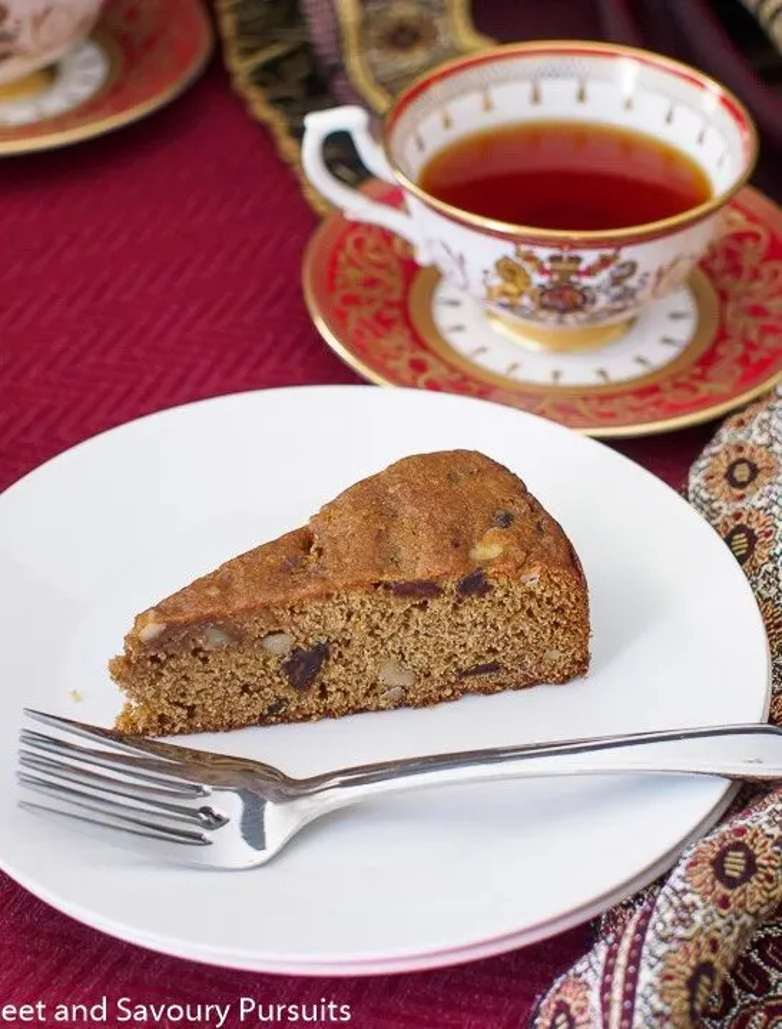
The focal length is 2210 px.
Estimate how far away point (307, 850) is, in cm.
48.3
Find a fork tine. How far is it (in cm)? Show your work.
Location: (115, 786)
Endpoints: (19, 759), (199, 809)
Size in pixels = √((199 − 19)² + (809 − 759)²) = 187 px
Physical size ≈ 4.1 cm
Distance = focal length × physical size ÷ size in pixels = 2210 × 4.1 ÷ 187 = 48.5 cm
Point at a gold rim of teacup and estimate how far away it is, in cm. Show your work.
Location: (563, 232)
Endpoints: (380, 138), (758, 152)
Size in pixels = √((758 − 380)² + (152 − 138)²) = 378 px
Physical size ≈ 10.2 cm
Distance = focal length × physical size ÷ size in pixels = 2210 × 10.2 ÷ 378 = 59.6 cm
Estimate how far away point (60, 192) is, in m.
0.693
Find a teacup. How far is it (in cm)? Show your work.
Location: (543, 256)
Endpoints: (307, 175), (741, 183)
Size in pixels = √((741 − 307)² + (183 − 175)²) = 434 px
Physical size ≈ 12.3 cm
Distance = focal length × physical size ÷ size in pixels = 2210 × 12.3 ÷ 434 = 62.6 cm
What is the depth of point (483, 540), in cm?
52.3
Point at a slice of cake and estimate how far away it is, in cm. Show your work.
Location: (368, 610)
Endpoints: (115, 679), (570, 550)
Size in pixels = √((570 − 115)² + (679 − 550)²) = 473 px
Physical size ≈ 11.2 cm
Distance = focal length × physical size ÷ size in pixels = 2210 × 11.2 ÷ 473 = 52.3 cm
